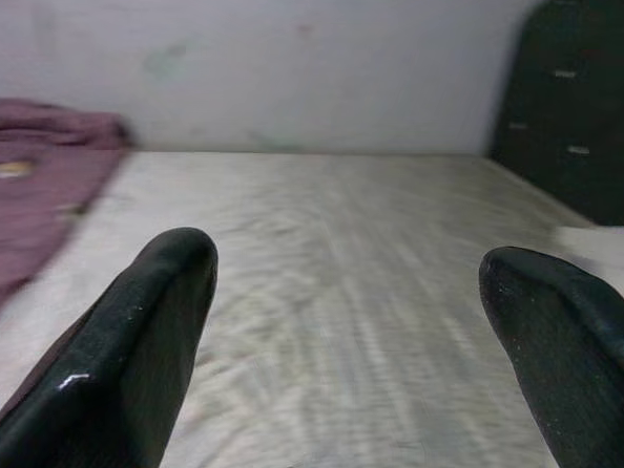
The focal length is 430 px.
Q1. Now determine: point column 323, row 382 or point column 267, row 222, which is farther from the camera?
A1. Point column 267, row 222

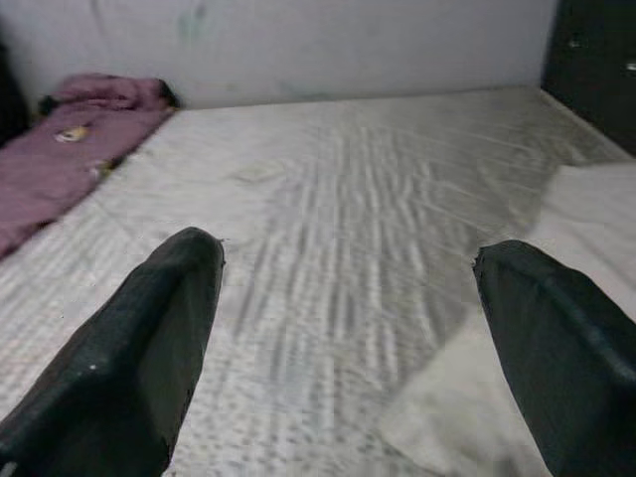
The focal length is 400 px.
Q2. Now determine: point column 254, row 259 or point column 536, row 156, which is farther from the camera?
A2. Point column 536, row 156

